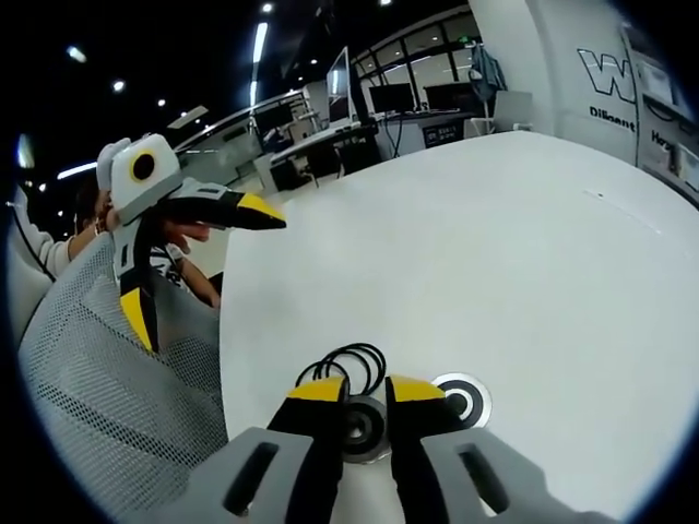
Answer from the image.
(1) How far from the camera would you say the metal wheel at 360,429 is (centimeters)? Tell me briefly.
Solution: Somewhere near 10.1 centimeters.
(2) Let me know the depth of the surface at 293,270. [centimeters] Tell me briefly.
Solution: It's 27.3 centimeters away.
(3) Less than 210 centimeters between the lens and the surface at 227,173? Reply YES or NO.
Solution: NO.
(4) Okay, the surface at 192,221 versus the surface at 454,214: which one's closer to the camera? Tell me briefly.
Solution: The surface at 192,221 is nearer the lens.
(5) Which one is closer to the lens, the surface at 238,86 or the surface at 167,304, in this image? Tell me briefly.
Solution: It's the surface at 167,304.
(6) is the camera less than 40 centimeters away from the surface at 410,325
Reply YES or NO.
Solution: YES.
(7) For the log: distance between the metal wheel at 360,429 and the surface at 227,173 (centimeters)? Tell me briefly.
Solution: Around 522.4 centimeters.
